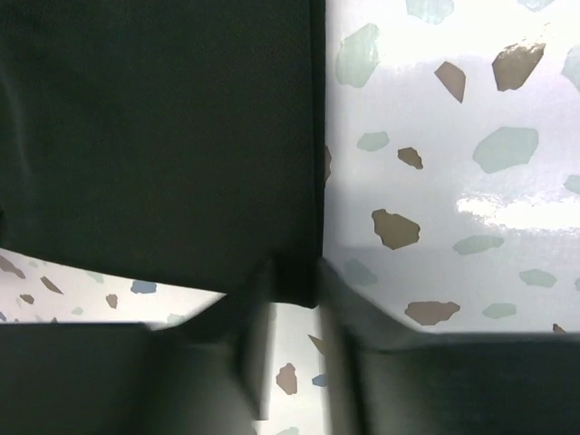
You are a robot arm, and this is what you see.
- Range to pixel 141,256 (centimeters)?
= 18.5
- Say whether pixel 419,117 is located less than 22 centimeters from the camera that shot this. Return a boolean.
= true
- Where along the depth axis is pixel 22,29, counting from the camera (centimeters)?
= 15.9
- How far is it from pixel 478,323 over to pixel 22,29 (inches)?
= 9.2
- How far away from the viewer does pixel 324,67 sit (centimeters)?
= 12.6
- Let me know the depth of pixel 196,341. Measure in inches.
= 2.5
